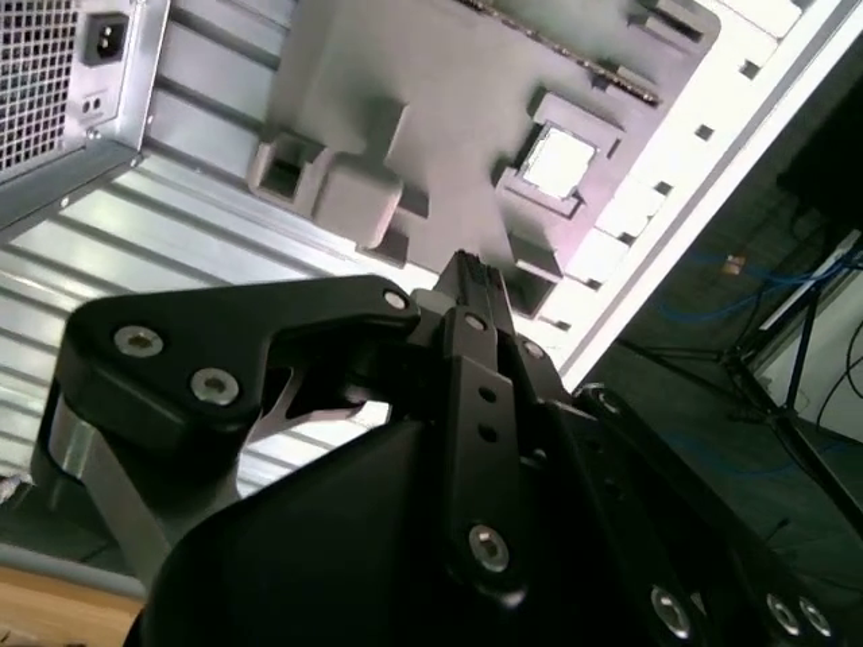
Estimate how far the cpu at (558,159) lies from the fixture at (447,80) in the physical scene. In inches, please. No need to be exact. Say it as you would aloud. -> three inches
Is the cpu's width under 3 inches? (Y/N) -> Y
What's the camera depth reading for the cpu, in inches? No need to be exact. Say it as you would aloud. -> thirteen inches
